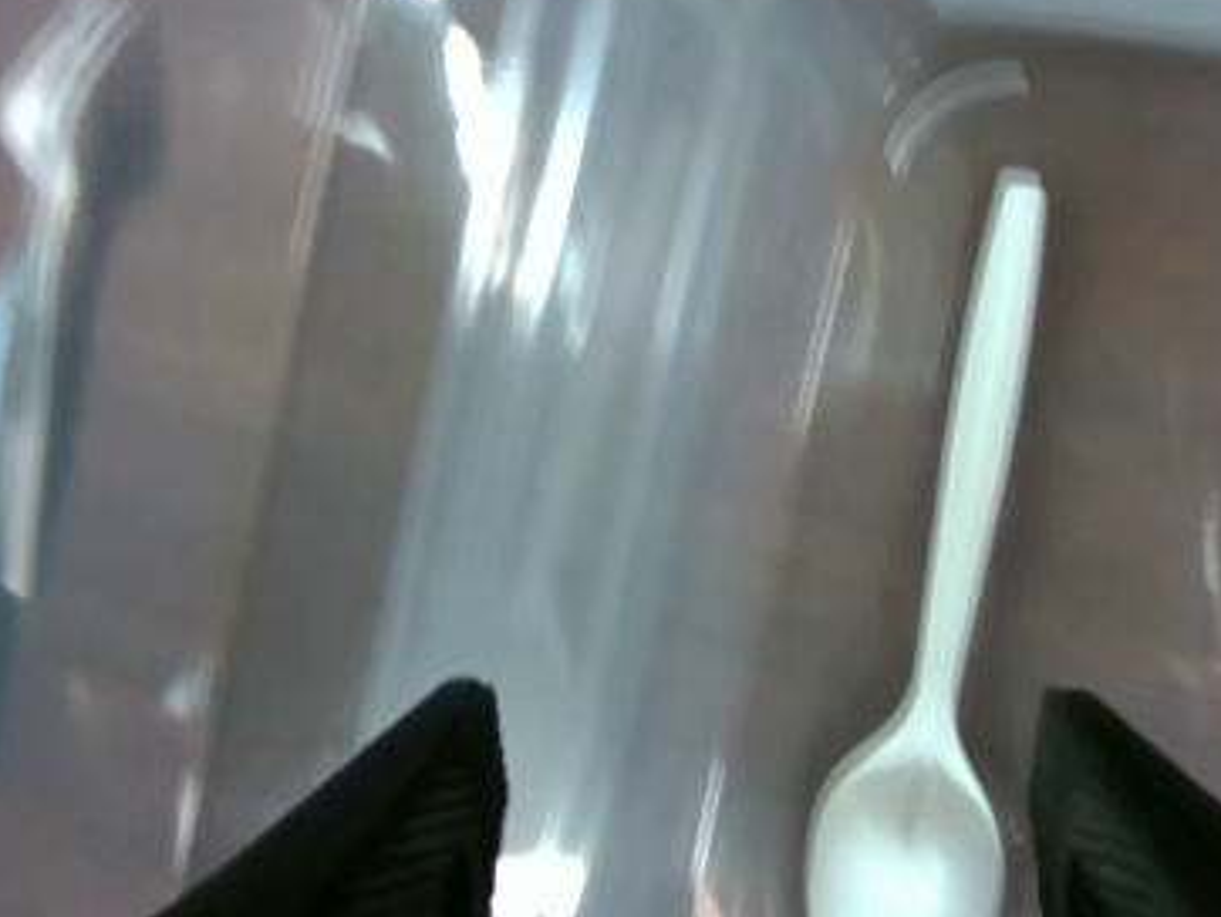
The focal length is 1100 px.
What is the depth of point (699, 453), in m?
0.233
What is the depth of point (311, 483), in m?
0.266
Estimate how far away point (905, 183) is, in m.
0.220
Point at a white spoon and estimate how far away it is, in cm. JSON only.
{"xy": [905, 834], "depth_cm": 20.9}
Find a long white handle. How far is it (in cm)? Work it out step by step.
Pixel: (1003, 284)
Edges: (929, 716), (1028, 172)
Size in the image = sqrt((1028 - 929)^2 + (716 - 172)^2) = 553 px
Actual size ≈ 10.6 cm
Depth = focal length * actual size / size in the image = 1100 * 10.6 / 553 = 21.1 cm
